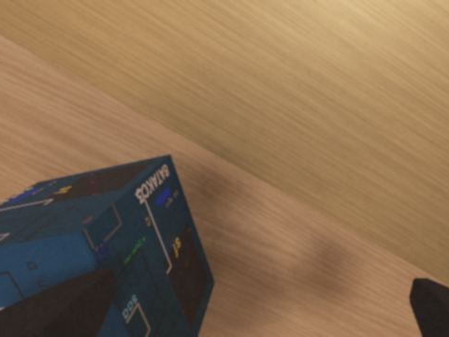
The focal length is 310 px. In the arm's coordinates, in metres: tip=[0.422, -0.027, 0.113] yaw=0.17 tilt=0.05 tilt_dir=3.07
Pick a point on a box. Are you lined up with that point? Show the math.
Box: pixel (93, 234)
Spot straight below the gripper: (273, 175)
Gap right in the image ≈ -0.067 m
Gap up in the image ≈ 0.008 m (measured in the arm's xy plane; from this camera angle, the point appears below the landing spot)
Image right, in the arm's axes = (cos(yaw), sin(yaw)) = (cos(0.17), sin(0.17)) = (0.986, 0.169)
Image up, in the arm's axes = (-sin(yaw), cos(yaw)) = (-0.169, 0.986)
Move = gap right * image right + gap up * image up = -0.067 * (0.986, 0.169) + 0.008 * (-0.169, 0.986) = (-0.067, -0.003) m
Goal = tip + move = (0.422, -0.027) + (-0.067, -0.003) = (0.355, -0.030) m
Distance to move = sqrt((-0.067)^2 + (-0.003)^2) = 0.067 m
Lined up (within 0.02 m)? 0.067 >= 0.02, so no
